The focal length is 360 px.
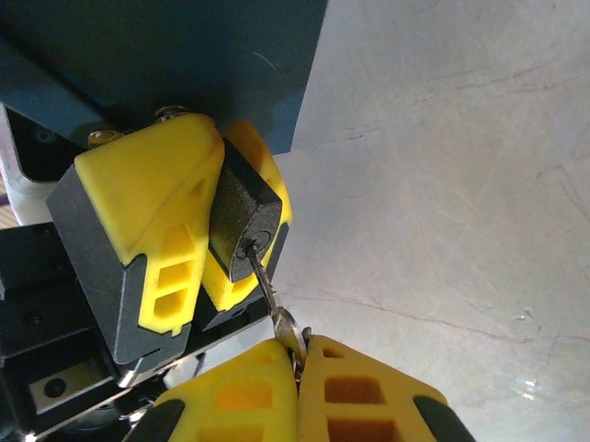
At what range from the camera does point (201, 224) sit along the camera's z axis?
0.330 ft

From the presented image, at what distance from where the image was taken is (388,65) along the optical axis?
5.75 inches

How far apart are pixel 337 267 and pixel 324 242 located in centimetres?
1.5

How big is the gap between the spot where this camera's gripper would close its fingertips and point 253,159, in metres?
0.055

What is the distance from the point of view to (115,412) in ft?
0.602

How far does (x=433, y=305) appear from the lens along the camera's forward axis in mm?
147

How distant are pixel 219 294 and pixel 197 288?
1.2 centimetres

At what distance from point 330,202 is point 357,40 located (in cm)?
7.5

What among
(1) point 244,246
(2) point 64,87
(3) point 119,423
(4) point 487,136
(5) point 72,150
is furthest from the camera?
(3) point 119,423

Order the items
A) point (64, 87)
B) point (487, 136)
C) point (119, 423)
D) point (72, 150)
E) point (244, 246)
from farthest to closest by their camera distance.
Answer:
point (119, 423)
point (72, 150)
point (487, 136)
point (244, 246)
point (64, 87)

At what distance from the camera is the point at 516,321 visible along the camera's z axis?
0.123 meters

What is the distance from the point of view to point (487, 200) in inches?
4.88

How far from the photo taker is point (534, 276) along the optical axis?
0.381ft

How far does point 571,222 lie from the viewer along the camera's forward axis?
0.106 m

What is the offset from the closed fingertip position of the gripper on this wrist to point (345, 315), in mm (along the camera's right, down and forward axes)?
(27, 14, 96)

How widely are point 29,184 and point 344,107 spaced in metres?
0.137

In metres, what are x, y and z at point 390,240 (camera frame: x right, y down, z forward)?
(0.044, 0.008, 0.159)

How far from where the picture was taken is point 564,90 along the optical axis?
10.3 centimetres

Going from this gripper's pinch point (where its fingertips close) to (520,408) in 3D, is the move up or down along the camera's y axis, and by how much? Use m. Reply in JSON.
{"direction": "down", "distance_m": 0.030}

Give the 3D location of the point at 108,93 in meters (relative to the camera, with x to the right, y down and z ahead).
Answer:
(-0.045, -0.032, 0.089)

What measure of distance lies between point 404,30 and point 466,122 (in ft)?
0.145

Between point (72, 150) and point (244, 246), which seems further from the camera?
point (72, 150)

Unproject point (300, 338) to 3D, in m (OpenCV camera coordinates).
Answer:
(0.002, 0.027, 0.083)

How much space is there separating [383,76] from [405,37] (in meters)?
0.016

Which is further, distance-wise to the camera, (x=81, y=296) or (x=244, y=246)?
(x=81, y=296)

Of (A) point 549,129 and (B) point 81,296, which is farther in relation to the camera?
(B) point 81,296

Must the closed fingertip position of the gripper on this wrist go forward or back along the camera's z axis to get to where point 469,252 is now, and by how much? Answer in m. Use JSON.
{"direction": "forward", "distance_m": 0.039}
